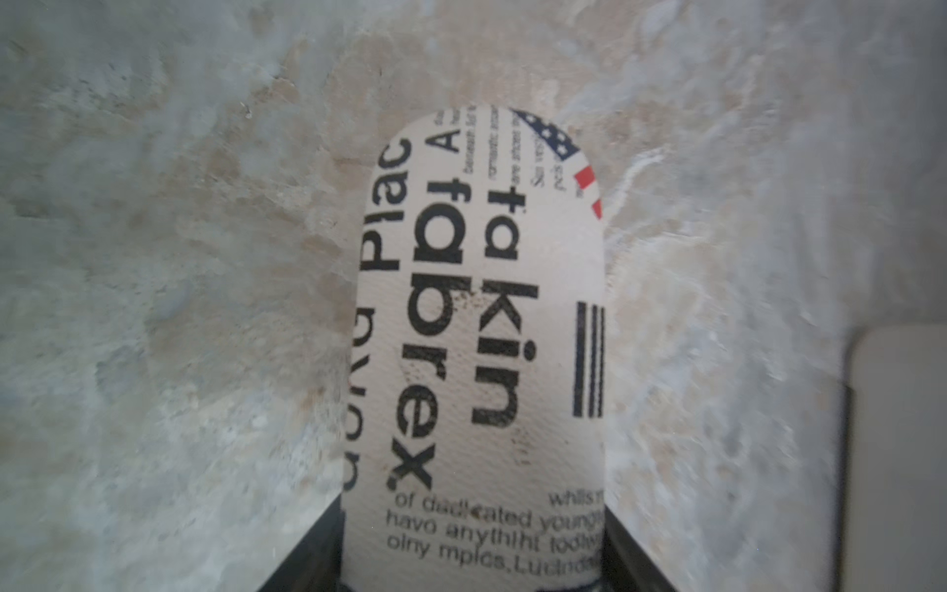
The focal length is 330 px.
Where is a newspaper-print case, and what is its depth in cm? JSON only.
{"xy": [476, 332], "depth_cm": 6.2}
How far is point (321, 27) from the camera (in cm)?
13.9
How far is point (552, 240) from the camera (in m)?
0.067
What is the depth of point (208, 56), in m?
0.130
